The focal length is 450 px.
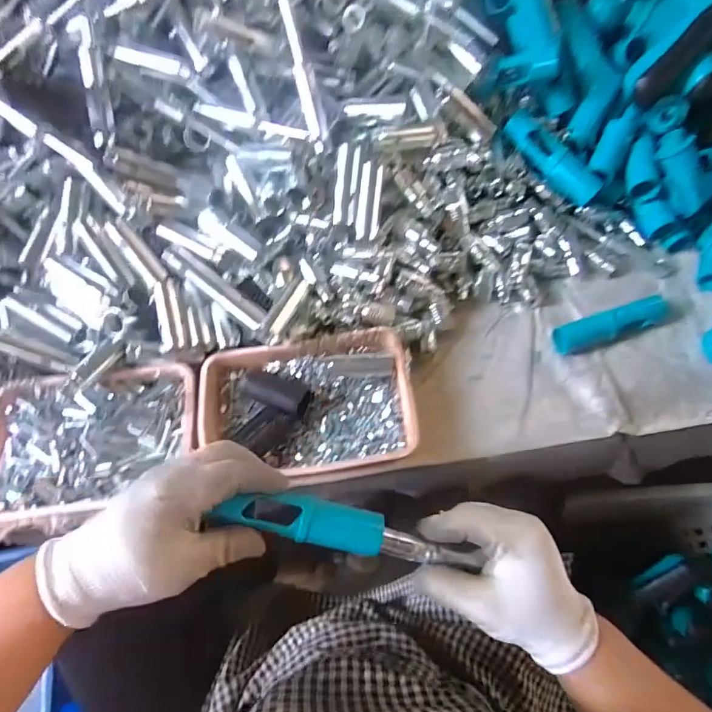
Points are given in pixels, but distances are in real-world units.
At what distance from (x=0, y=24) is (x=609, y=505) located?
1202 mm

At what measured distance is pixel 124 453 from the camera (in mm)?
436

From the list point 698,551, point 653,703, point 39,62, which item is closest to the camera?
point 653,703

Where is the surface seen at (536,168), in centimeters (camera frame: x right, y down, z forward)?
(20.0, -20.1, 52.8)

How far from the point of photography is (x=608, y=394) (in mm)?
457

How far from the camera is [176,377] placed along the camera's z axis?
0.465 m

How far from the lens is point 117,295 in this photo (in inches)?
18.33

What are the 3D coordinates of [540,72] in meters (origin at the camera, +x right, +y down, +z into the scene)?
(0.189, -0.281, 0.497)

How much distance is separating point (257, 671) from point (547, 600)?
0.348 meters

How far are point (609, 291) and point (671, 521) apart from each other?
0.586 meters

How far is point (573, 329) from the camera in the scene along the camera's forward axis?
47.4 centimetres

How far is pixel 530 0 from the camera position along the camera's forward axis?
0.510 m

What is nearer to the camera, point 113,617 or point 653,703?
point 653,703

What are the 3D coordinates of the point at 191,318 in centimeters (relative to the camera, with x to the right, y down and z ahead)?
(-16.4, -3.3, 46.9)

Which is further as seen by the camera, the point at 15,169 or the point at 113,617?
the point at 113,617

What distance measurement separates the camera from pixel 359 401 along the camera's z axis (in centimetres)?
45.9

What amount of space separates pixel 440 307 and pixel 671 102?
0.324 meters

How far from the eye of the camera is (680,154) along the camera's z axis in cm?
49.5

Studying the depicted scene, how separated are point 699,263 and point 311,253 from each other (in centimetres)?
42.8

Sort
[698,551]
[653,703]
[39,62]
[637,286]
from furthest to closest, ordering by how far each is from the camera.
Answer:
[698,551] > [637,286] > [39,62] > [653,703]

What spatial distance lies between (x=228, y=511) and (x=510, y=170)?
1.509 ft

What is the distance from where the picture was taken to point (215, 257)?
479mm

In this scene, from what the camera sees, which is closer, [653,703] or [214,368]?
[653,703]
